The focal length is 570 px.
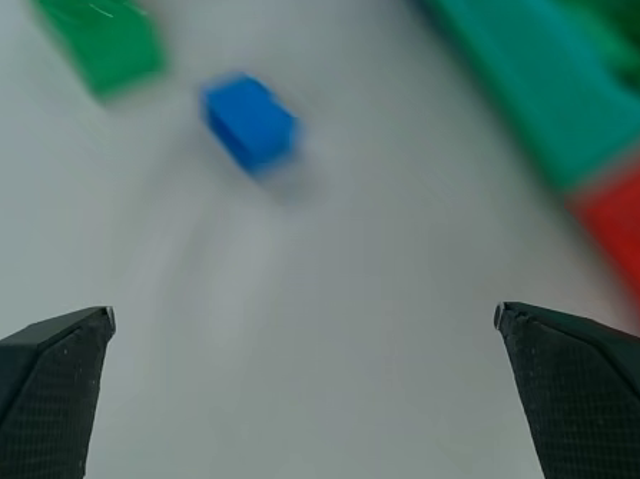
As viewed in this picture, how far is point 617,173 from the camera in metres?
0.170

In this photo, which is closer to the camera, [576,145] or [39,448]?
[39,448]

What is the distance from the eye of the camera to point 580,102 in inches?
7.08

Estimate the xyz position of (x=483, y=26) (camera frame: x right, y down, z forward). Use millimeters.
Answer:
(57, -75, 208)

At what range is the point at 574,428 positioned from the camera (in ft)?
0.260

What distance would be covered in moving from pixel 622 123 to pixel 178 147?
14.5 cm

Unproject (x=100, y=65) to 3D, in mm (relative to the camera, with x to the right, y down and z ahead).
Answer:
(-82, -65, 210)

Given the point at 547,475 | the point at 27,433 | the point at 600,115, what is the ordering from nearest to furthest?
the point at 27,433 < the point at 547,475 < the point at 600,115

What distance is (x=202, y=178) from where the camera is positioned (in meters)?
0.204

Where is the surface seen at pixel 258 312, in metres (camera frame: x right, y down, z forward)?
(-0.020, 0.023, 0.178)

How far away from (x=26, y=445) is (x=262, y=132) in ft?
0.476

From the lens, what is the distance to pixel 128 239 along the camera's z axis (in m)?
0.189

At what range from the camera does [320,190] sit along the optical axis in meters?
0.204

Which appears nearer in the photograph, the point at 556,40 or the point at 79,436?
the point at 79,436

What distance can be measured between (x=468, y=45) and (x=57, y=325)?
18.3 cm

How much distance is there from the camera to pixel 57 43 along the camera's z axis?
0.699 feet

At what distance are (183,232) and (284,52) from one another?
0.307 feet

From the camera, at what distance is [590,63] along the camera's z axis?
0.583 feet

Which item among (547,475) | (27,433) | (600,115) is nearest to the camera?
(27,433)

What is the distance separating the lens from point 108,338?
0.328 feet

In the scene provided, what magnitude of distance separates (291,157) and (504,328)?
0.123 meters

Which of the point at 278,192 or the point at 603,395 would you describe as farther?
the point at 278,192
